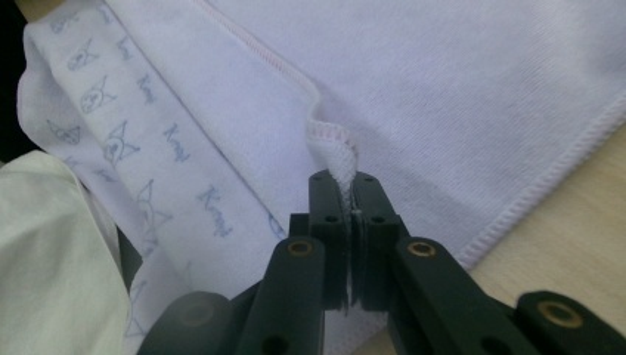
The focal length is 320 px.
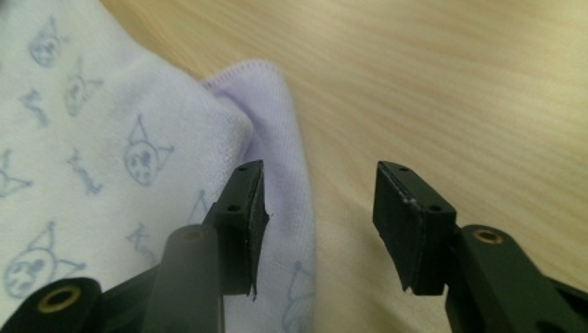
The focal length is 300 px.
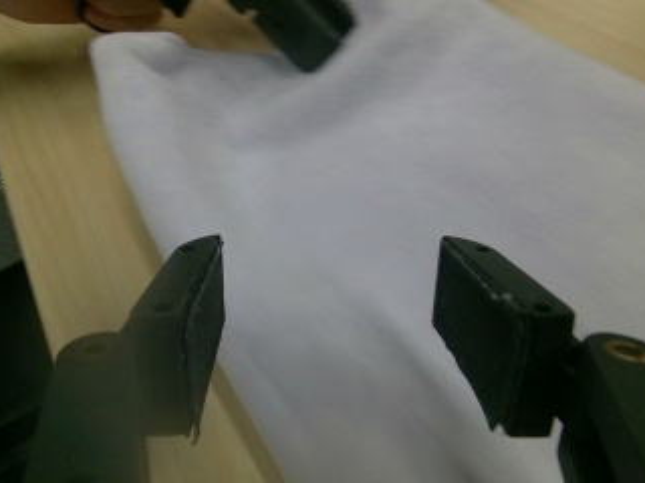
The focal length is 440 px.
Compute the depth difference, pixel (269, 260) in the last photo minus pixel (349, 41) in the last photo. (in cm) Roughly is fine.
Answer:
-6 cm
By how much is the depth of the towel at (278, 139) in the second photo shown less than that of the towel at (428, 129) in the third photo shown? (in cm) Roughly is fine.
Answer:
7 cm
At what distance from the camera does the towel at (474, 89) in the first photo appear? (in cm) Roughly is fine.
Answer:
14 cm
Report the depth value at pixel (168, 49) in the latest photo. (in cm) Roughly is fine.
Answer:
24 cm
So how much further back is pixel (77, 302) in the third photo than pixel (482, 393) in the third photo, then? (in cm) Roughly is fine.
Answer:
9 cm
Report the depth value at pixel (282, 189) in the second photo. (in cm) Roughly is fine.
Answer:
11 cm
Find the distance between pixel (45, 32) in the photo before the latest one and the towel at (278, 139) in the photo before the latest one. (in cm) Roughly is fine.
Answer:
18 cm
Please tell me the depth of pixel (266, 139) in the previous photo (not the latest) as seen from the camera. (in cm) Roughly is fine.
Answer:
13 cm
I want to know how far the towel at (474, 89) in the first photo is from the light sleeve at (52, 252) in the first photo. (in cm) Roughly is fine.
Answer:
27 cm
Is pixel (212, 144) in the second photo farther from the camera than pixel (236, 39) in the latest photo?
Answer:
No
